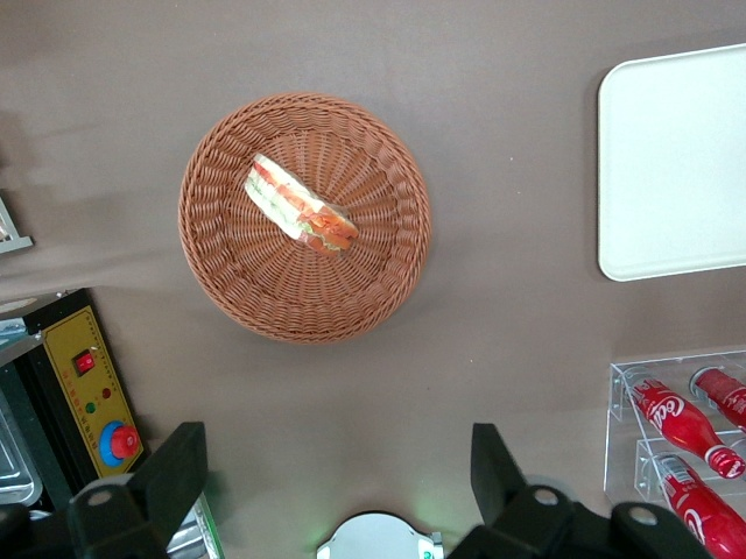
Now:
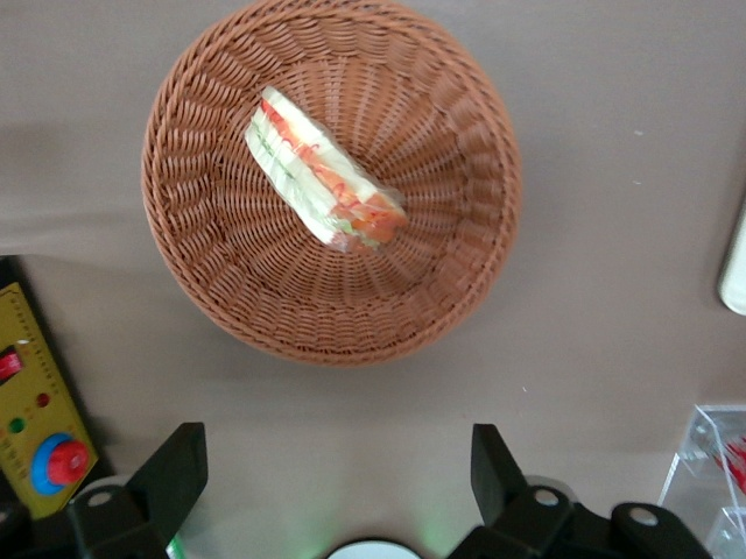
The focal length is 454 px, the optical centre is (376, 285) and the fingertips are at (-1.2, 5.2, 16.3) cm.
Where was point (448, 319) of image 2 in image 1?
[394, 298]
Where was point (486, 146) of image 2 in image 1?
[402, 176]
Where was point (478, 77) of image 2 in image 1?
[387, 133]
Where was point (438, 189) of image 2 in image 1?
[378, 210]
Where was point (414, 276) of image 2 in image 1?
[370, 274]
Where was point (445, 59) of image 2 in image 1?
[365, 125]
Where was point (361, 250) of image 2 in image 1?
[330, 258]
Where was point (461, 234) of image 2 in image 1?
[398, 240]
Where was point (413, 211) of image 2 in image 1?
[362, 226]
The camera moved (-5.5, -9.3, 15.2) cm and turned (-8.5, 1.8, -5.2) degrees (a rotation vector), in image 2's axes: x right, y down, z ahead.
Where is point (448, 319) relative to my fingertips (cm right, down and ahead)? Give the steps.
Same point in image 1: (394, 298)
Lens distortion: small
With the camera's turn undone = (394, 298) rotated by (8.5, -1.8, 5.2) degrees = (382, 231)
Parallax in y = 231 − 319 = -88 px
Pixels from centre = 231 − 285 = -54 px
Depth = (focal length × move down − pixels from centre × move ahead) / parallax = (454 × (-9.3) − (-54) × 15.2) / (-88) = (-4222.2 − (-820.8)) / (-88) = -3401.4 / (-88) = 38.7 cm
Right of the camera = (x − centre x) × depth / focal length = (448 − 376) × 38.7 / 454 = 6.1 cm
Down from the camera = (y − centre y) × depth / focal length = (319 − 285) × 38.7 / 454 = 2.9 cm
Offset = (right, down, depth) − fingertips = (6.1, 2.9, 38.7) − (-1.2, 5.2, 16.3) = (7.3, -2.3, 22.4) cm
Between the fingers? no
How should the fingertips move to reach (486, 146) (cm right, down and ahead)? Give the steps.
Same point in image 1: (402, 176)
Lens distortion: small
With the camera's turn undone = (402, 176) rotated by (8.5, -1.8, 5.2) degrees = (402, 104)
Parallax in x = 402 − 486 = -84 px
Pixels from centre = 402 − 376 = 26 px
Depth = (focal length × move right − pixels from centre × move ahead) / parallax = (454 × (-5.5) − 26 × 15.2) / (-84) = (-2497 − 395.2) / (-84) = -2892.2 / (-84) = 34.4 cm
Right of the camera = (x − centre x) × depth / focal length = (486 − 376) × 34.4 / 454 = 8.3 cm
Down from the camera = (y − centre y) × depth / focal length = (146 − 285) × 34.4 / 454 = -10.5 cm
Offset = (right, down, depth) − fingertips = (8.3, -10.5, 34.4) − (-1.2, 5.2, 16.3) = (9.5, -15.7, 18.1) cm
Between the fingers? no
